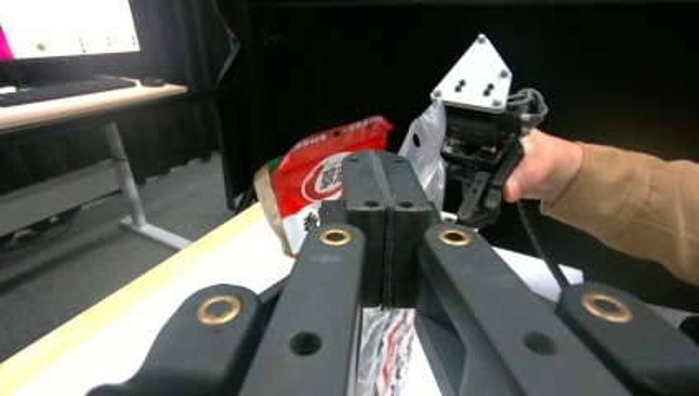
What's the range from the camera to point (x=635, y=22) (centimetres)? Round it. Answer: About 82 cm.
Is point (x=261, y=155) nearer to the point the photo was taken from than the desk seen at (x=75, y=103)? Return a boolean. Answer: False
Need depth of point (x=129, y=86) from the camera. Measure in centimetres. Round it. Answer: About 138 cm.
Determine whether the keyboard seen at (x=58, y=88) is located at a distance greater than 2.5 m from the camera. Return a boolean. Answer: False
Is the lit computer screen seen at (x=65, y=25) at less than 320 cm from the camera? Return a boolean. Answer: True
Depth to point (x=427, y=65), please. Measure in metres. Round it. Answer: About 1.07 m.
